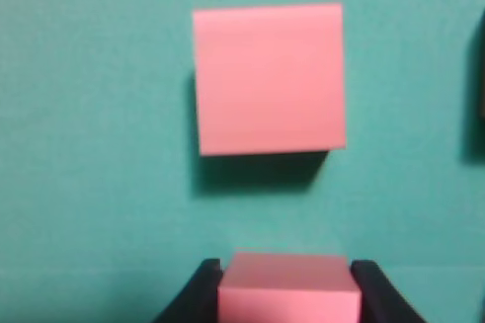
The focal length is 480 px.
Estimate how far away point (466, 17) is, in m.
0.126
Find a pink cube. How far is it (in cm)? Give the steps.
Location: (269, 61)
Edge pixels: (196, 82), (343, 77)
Apparent span = √((343 - 196)² + (82 - 77)²) = 147 px
Real span ≈ 3.0 cm
Depth = focal length × real span / apparent span = 480 × 3.0 / 147 = 9.8 cm
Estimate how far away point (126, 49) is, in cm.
12.8
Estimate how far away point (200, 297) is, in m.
0.096
